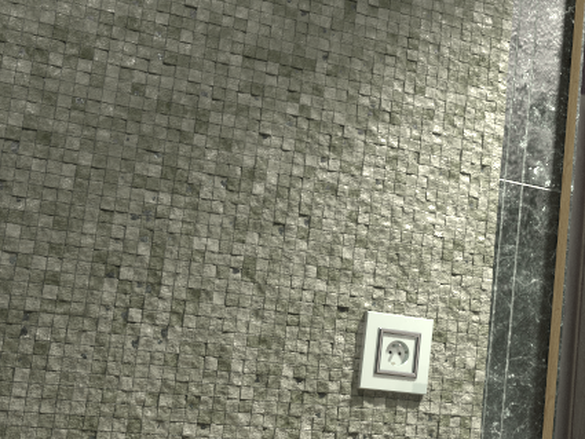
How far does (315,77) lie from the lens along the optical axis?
2.08 meters

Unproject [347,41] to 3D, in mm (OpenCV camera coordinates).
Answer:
(95, -306, 2113)

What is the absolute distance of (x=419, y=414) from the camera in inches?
81.3

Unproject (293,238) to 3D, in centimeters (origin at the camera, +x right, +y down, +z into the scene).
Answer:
(0, 3, 203)

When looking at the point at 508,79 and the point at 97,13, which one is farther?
the point at 508,79

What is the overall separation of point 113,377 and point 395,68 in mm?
698

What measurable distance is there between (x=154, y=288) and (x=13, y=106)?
34 cm

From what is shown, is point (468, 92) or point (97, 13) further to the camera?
point (468, 92)

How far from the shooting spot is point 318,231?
2046 millimetres

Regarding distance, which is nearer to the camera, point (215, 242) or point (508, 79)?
point (215, 242)

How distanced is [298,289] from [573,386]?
0.53 m

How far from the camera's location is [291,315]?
201cm

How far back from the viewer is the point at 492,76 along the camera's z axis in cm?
220

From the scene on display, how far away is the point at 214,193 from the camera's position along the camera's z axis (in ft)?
6.55

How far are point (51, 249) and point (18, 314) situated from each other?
104 millimetres

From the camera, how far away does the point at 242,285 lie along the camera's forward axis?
1.99 m

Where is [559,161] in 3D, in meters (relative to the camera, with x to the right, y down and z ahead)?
(0.49, -0.11, 2.23)

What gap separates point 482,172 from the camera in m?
2.17

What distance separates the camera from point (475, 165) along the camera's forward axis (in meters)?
2.16

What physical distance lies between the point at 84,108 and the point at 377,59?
19.5 inches

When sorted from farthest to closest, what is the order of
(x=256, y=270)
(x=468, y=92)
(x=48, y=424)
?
(x=468, y=92), (x=256, y=270), (x=48, y=424)

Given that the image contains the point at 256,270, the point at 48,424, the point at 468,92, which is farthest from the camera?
the point at 468,92

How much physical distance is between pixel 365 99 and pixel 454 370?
495 millimetres
